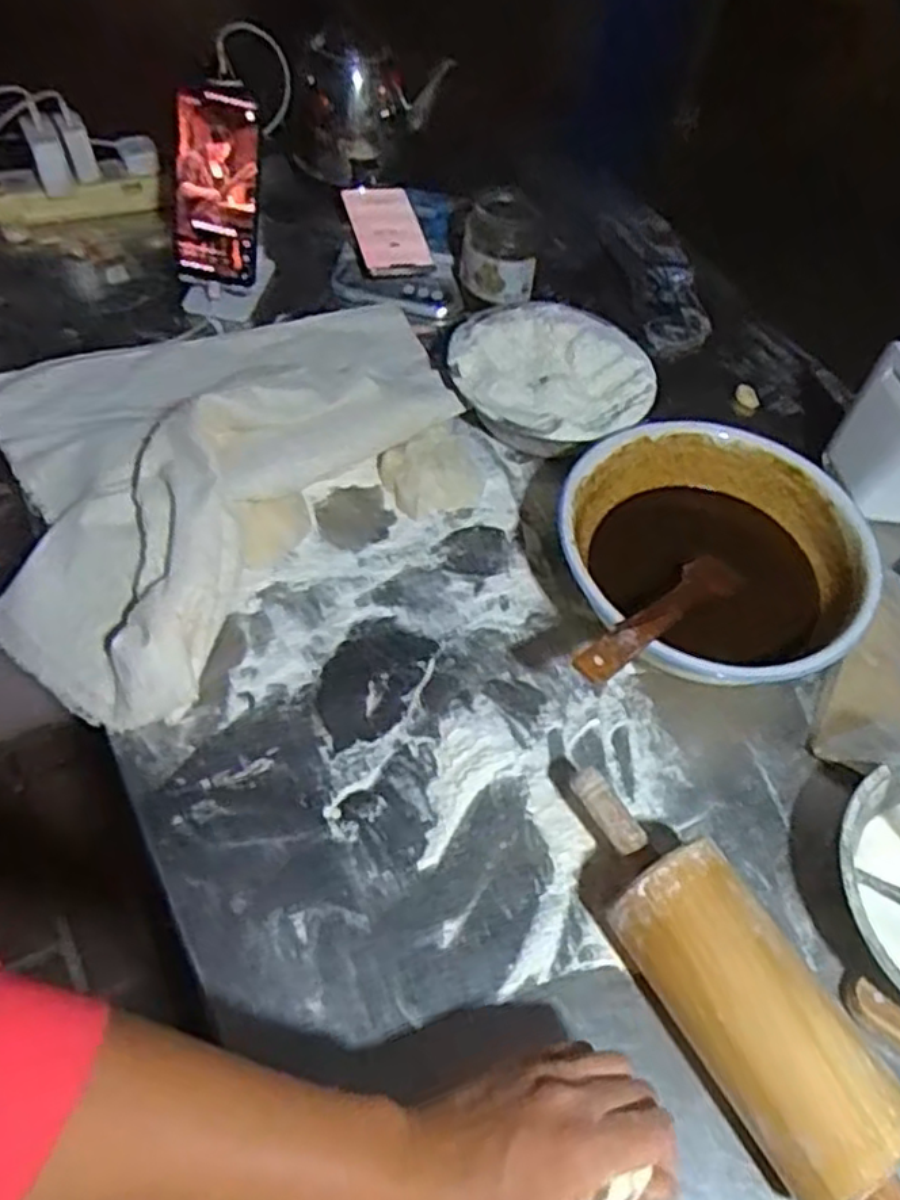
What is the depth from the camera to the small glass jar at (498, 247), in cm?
85.9
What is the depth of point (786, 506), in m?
0.652
